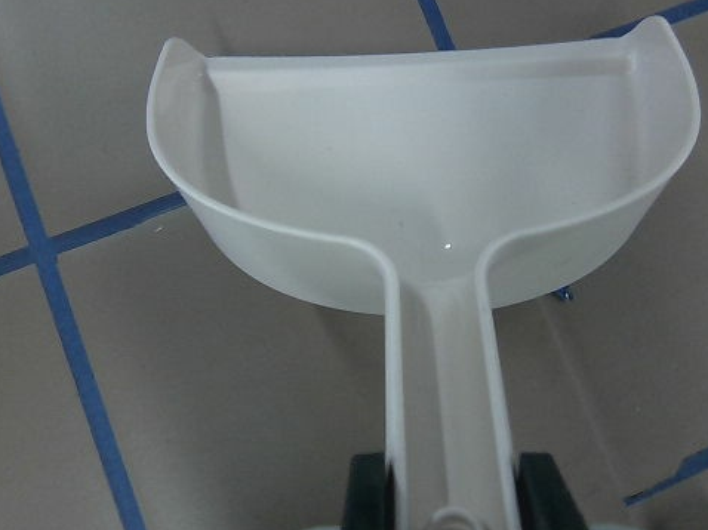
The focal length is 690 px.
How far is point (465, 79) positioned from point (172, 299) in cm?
19.1

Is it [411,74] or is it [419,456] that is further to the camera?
[411,74]

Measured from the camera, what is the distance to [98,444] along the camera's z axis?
363 mm

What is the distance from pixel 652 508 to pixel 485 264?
0.23 metres

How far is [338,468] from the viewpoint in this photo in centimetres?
36.3

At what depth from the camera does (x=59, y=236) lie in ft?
1.24

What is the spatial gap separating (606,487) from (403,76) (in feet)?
0.79

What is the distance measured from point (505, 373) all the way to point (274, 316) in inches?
5.08

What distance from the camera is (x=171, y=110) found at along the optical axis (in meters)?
0.29

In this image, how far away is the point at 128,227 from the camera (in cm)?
37.9

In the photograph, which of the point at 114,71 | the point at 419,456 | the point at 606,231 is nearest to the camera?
the point at 419,456

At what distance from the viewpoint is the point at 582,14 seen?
398 millimetres

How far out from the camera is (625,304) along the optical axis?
0.38 meters

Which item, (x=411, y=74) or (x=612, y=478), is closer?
(x=411, y=74)

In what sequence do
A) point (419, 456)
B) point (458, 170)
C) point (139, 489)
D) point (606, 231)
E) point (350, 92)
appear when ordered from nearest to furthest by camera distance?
point (419, 456), point (606, 231), point (458, 170), point (350, 92), point (139, 489)

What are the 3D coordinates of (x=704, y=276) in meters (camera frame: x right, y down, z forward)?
(0.199, 0.006, 0.379)

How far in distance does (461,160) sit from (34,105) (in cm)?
24.2

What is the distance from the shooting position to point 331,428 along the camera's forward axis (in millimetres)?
365

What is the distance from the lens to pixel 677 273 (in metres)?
0.38

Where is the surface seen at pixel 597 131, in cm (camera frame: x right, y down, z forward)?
(10.3, -5.7, 28.5)

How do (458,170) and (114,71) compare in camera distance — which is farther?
(114,71)

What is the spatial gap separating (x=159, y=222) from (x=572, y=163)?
0.722 feet

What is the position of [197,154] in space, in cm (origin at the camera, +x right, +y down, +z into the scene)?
(-6.5, -4.6, 28.9)
